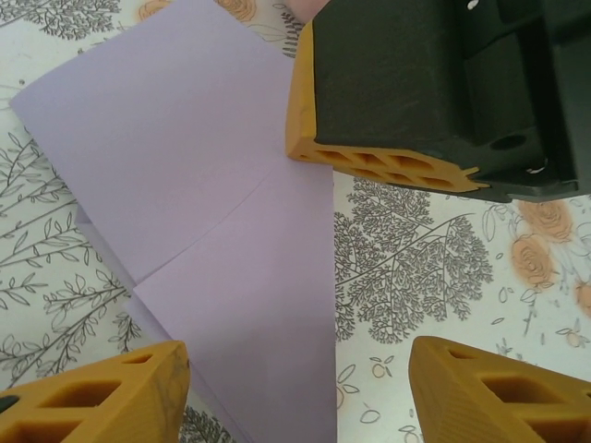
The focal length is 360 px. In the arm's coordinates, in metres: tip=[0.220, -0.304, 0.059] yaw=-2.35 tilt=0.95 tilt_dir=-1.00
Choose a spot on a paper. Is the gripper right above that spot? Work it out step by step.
Paper: pixel (159, 125)
Spot straight below the gripper: (261, 374)
Offset right in the picture ≈ -0.049 m
Offset up in the picture ≈ 0.091 m
Picture right, in the arm's axes = (cos(yaw), sin(yaw)) = (cos(-2.35), sin(-2.35)) = (-0.703, -0.711)
Picture up, in the arm's axes = (-sin(yaw), cos(yaw)) = (0.711, -0.703)
Move = offset right × picture right + offset up × picture up = -0.049 × (-0.703, -0.711) + 0.091 × (0.711, -0.703) = (0.099, -0.029) m
New position = tip + move = (0.220, -0.304) + (0.099, -0.029) = (0.319, -0.333) m
Distance to move = √(0.099² + (-0.029)²) = 0.103 m
Lined up (within 0.02 m)? 0.103 ≥ 0.02, so no
